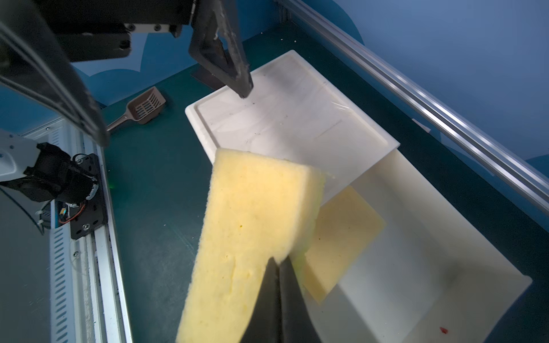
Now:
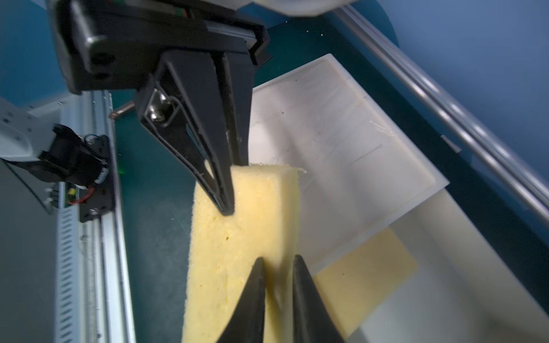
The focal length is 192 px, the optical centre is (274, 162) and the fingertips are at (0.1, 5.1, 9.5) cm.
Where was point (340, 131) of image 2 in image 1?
[305, 112]
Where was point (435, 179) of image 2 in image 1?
[387, 142]
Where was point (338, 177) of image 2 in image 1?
[304, 151]
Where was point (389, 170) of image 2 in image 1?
[349, 140]
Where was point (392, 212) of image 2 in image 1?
[351, 174]
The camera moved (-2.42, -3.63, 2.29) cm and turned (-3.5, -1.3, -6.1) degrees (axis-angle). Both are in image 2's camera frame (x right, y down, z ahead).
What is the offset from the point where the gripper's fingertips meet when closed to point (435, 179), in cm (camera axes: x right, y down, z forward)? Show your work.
In image 1: (387, 142)
Lens distortion: small
Without the rotation = (387, 142) rotated by (3.5, 1.3, 6.1) degrees = (396, 142)
Shift in x = 396 - 435 = -39 px
Pixels from centre = 396 - 274 = 122 px
Depth = (focal length * move right - pixels from centre * move ahead) / shift = (192 * (-2.42) - 122 * 2.29) / (-39) = (-464.64 - 279.38) / (-39) = -744.02 / (-39) = 19.1 cm
Right of the camera = (x - centre x) * depth / focal length = (435 - 274) * 19.1 / 192 = 16.0 cm
Down from the camera = (y - centre y) * depth / focal length = (179 - 162) * 19.1 / 192 = 1.7 cm
Offset = (right, down, depth) - fingertips = (16.0, 1.7, 19.1) - (0.1, 5.1, 9.5) = (15.9, -3.4, 9.6) cm
Between the fingers? no
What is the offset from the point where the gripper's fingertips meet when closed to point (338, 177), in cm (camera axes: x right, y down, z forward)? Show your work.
In image 1: (304, 151)
Lens distortion: small
Without the rotation = (304, 151) rotated by (3.5, 1.3, 6.1) degrees = (310, 143)
Shift in y = 143 - 177 = -34 px
Pixels from centre = 143 - 162 = -19 px
Depth = (focal length * move down - pixels from centre * move ahead) / shift = (192 * (-3.63) - (-19) * 2.29) / (-34) = (-696.96 - (-43.51)) / (-34) = -653.45 / (-34) = 19.2 cm
Right of the camera = (x - centre x) * depth / focal length = (338 - 274) * 19.2 / 192 = 6.4 cm
Down from the camera = (y - centre y) * depth / focal length = (177 - 162) * 19.2 / 192 = 1.5 cm
Offset = (right, down, depth) - fingertips = (6.4, 1.5, 19.2) - (0.1, 5.1, 9.5) = (6.3, -3.6, 9.7) cm
Between the fingers? no
